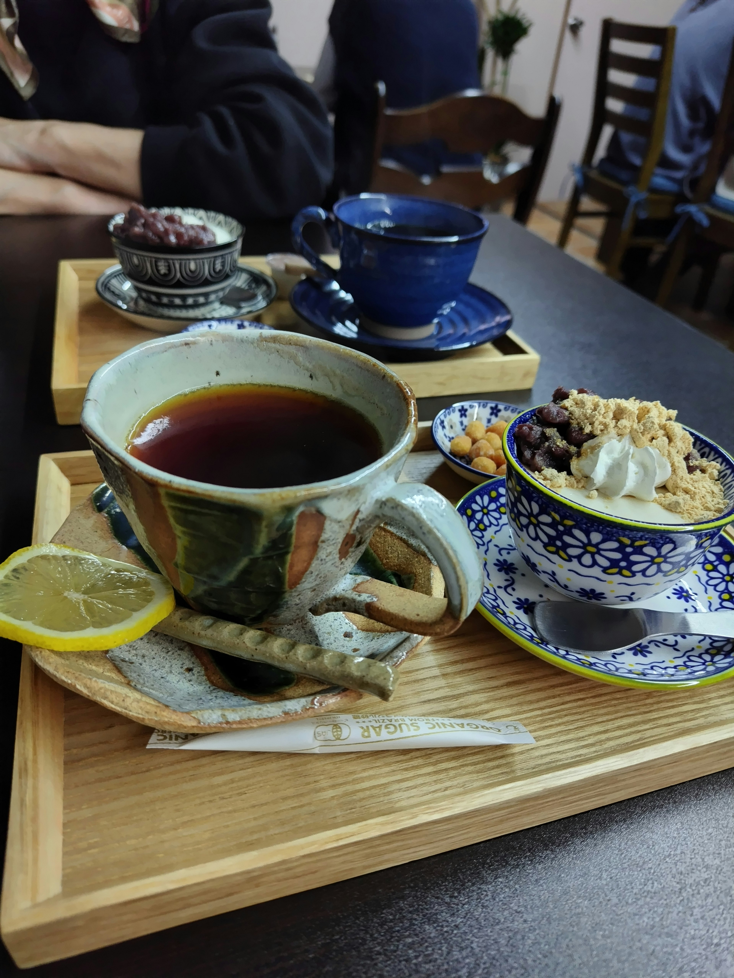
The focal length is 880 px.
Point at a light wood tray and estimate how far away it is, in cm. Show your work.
Position in the image: (117, 333)
Opposite edges: (55, 330), (536, 369)
Size in the image = sqrt((536 - 55)^2 + (369 - 330)^2) = 483 px
Actual size: about 28.3 cm
Depth = focal length * actual size / size in the image = 880 * 28.3 / 483 = 51.6 cm
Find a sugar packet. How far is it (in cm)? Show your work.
Position in the image: (350, 733)
Opposite edges: (148, 742), (527, 731)
Size in the image = sqrt((527 - 148)^2 + (742 - 731)^2) = 379 px
Actual size: about 11.9 cm
Depth = focal length * actual size / size in the image = 880 * 11.9 / 379 = 27.6 cm
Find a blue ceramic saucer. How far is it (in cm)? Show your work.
Position in the image: (441, 342)
Opposite edges: (293, 307), (508, 329)
Size in the image = sqrt((508 - 293)^2 + (329 - 307)^2) = 216 px
Actual size: about 13.2 cm
Depth = focal length * actual size / size in the image = 880 * 13.2 / 216 = 53.8 cm
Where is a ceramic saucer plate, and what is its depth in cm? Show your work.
Position in the image: (216, 677)
Opposite edges: (28, 650), (422, 639)
Size in the image = sqrt((422 - 28)^2 + (650 - 639)^2) = 394 px
Actual size: about 12.5 cm
Depth = focal length * actual size / size in the image = 880 * 12.5 / 394 = 27.9 cm
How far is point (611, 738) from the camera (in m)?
0.294
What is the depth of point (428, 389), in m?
0.506
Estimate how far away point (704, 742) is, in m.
0.288
